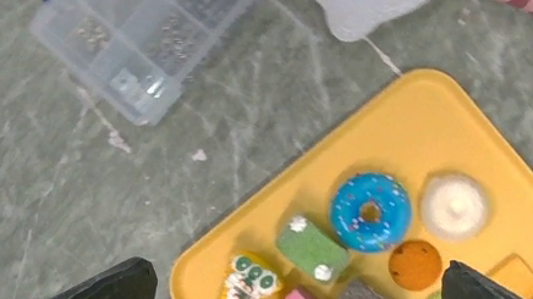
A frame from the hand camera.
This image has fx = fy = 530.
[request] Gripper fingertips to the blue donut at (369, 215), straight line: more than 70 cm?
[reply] No.
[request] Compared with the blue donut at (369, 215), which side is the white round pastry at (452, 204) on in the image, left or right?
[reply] Right.
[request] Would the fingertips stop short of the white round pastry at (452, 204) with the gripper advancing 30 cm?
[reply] No.
